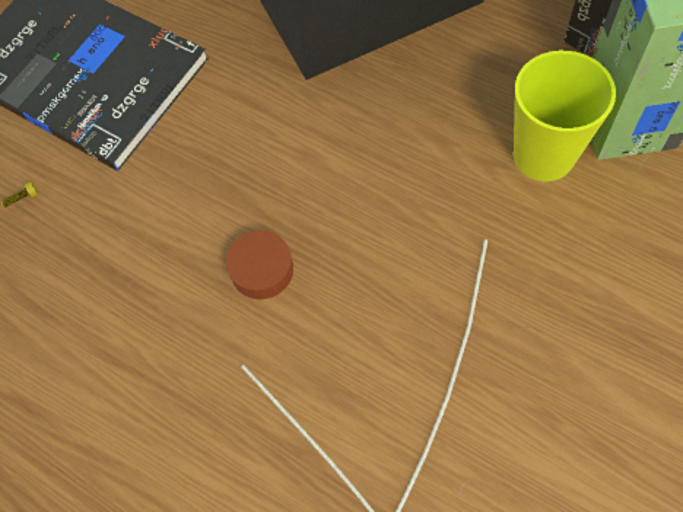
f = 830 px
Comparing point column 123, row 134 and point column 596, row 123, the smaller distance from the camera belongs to point column 596, row 123.
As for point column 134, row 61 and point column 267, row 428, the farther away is point column 134, row 61.
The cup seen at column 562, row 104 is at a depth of 748 millimetres.
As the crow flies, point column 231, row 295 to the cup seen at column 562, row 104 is 339 millimetres.
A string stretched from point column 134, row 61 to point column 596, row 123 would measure 449 millimetres.
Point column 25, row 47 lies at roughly 844 millimetres from the camera.
